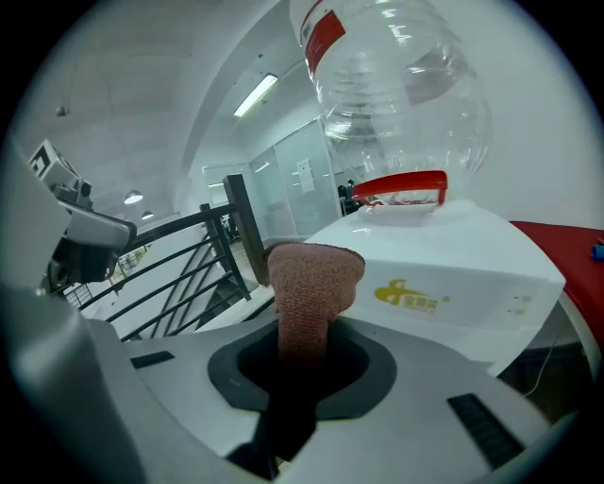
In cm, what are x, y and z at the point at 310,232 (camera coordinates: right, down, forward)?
(13.3, -26.0, 322.2)

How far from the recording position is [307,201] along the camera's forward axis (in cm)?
297.3

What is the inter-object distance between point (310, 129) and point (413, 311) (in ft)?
10.219

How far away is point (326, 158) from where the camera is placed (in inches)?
93.53

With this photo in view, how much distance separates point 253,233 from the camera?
1.304 metres

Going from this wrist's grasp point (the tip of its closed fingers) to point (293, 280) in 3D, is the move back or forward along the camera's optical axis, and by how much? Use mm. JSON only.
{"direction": "back", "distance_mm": 29}

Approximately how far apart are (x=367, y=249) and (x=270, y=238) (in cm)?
417.6

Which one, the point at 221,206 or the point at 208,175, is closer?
the point at 221,206

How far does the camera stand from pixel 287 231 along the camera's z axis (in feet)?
11.999

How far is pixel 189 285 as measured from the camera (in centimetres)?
191.0

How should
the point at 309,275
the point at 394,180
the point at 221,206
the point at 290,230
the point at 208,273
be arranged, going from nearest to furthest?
the point at 309,275, the point at 394,180, the point at 221,206, the point at 208,273, the point at 290,230

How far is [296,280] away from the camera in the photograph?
0.253ft

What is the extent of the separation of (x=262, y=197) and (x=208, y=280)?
2560 mm

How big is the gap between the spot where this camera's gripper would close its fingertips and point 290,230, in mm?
3512

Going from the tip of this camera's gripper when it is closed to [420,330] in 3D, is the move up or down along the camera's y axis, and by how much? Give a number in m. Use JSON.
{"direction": "down", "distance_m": 0.024}

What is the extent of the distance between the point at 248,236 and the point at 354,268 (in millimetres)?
1314

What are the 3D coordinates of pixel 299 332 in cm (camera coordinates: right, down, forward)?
(-0.3, 4.8, 6.9)

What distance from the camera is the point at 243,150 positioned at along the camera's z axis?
3363 millimetres

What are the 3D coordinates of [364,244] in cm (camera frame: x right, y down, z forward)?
(5.9, 0.1, 13.5)

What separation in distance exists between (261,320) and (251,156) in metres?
4.286

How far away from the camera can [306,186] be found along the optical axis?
2847mm

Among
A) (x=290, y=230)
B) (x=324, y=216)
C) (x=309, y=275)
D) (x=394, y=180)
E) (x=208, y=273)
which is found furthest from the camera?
(x=290, y=230)

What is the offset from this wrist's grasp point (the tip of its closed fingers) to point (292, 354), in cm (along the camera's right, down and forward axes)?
(-0.1, 1.2, -3.6)

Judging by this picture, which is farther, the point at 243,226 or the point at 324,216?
the point at 324,216

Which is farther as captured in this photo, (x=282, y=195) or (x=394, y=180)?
(x=282, y=195)

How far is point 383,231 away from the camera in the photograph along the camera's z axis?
145 millimetres
